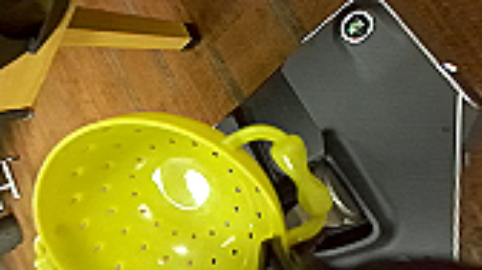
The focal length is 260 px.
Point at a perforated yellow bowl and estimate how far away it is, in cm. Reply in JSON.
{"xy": [150, 205], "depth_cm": 15.9}
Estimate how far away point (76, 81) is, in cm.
175.9
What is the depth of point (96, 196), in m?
0.148
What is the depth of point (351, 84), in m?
0.498
